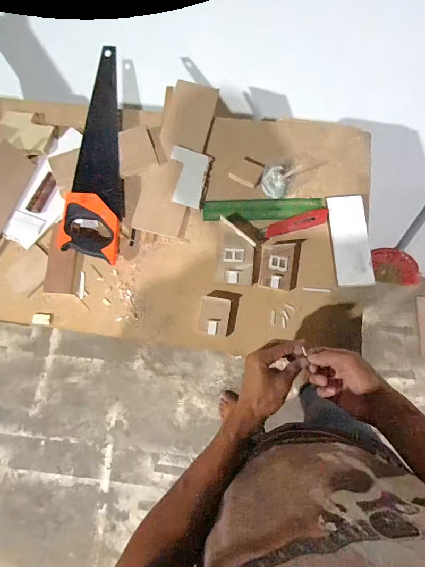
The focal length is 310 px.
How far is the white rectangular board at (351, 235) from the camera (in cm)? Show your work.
Edges: (343, 196), (356, 286)
Physical size ~ 18.9 cm
Size in the image = sqrt((356 - 343)**2 + (286 - 196)**2) = 91 px
Distance from the camera = focal length * physical size / size in the image = 310 * 18.9 / 91 = 64.4 cm
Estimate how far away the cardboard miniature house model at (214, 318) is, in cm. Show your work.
Edges: (217, 297), (212, 335)
Physical size ~ 7.6 cm
Size in the image = sqrt((217 - 212)**2 + (335 - 297)**2) = 38 px
Distance from the camera = focal length * physical size / size in the image = 310 * 7.6 / 38 = 62.0 cm
